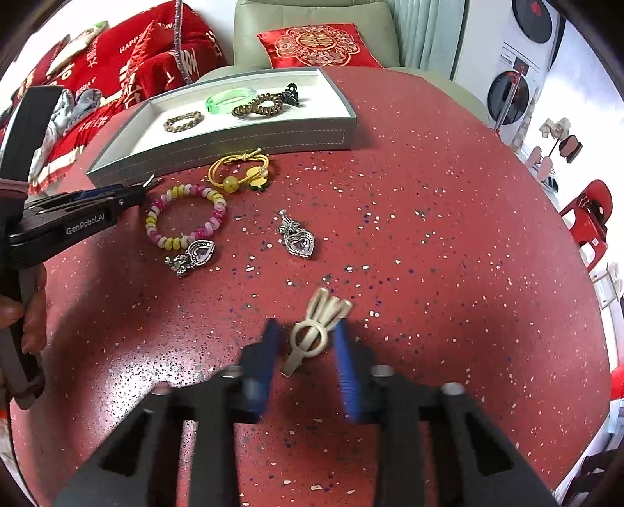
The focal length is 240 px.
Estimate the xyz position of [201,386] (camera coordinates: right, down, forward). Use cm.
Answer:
(-3.6, 4.2, 7.0)

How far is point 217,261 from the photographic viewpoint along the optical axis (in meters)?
0.15

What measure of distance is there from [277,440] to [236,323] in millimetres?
70

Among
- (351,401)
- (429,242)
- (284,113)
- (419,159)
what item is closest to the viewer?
(351,401)

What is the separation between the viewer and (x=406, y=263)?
15.0 cm

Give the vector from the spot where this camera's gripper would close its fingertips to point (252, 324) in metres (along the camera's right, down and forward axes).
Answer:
(-0.031, -0.003, 0.002)

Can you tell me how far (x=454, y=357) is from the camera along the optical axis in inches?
4.67

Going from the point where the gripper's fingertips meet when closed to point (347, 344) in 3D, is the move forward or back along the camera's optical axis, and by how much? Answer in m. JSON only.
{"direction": "back", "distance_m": 0.031}

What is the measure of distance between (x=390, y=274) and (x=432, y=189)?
10.5 centimetres

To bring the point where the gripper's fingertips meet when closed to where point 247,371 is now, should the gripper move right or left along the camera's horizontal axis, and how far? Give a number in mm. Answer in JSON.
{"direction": "left", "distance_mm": 22}

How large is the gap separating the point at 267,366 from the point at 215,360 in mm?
53

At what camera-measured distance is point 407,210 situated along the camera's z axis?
174 mm

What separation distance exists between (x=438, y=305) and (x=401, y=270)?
1.37 inches

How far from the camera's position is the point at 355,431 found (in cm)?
10.2

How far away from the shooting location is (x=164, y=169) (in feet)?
0.65

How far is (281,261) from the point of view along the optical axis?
5.95 inches

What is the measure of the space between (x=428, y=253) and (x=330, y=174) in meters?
0.10

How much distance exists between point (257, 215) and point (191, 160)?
0.10m

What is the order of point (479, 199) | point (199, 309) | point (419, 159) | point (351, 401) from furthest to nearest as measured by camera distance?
point (419, 159) > point (479, 199) > point (199, 309) > point (351, 401)

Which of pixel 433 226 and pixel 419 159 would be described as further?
pixel 419 159

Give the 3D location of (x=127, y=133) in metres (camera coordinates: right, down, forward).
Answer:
(-0.253, -0.189, 0.231)

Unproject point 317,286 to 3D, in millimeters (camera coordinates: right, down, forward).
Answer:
(7, 12, 143)

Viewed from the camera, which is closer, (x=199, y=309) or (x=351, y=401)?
(x=351, y=401)

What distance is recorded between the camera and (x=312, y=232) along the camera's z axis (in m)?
0.16

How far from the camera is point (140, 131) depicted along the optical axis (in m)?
0.26

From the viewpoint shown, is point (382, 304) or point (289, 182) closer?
point (382, 304)

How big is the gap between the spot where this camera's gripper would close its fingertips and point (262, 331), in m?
0.03
